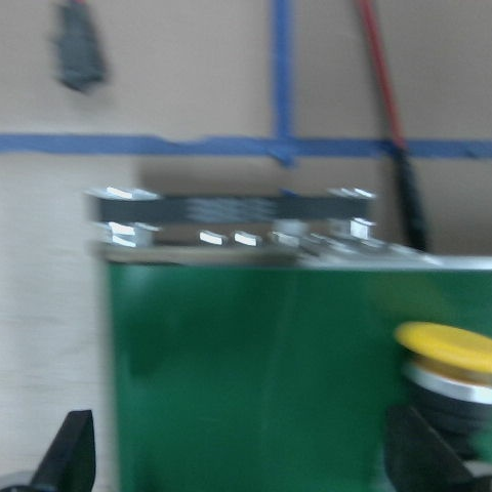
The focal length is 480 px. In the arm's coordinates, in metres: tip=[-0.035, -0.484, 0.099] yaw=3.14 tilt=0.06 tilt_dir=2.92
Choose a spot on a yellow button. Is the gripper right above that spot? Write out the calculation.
Yellow button: at (463, 349)
Going straight down, the gripper lands at: (219, 360)
Error right in the image ≈ 0.100 m
Error up in the image ≈ 0.008 m
Image right, in the arm's axes = (cos(yaw), sin(yaw)) = (cos(3.14), sin(3.14)) = (-1.000, 0.002)
Image up, in the arm's axes = (-sin(yaw), cos(yaw)) = (-0.002, -1.000)
Move = error right * image right + error up * image up = 0.100 * (-1.000, 0.002) + 0.008 * (-0.002, -1.000) = (-0.100, -0.008) m
New position = tip + move = (-0.035, -0.484) + (-0.100, -0.008) = (-0.135, -0.492) m
Distance to move = sqrt((-0.100)^2 + (-0.008)^2) = 0.100 m
Lined up (within 0.02 m)? 0.100 >= 0.02, so no
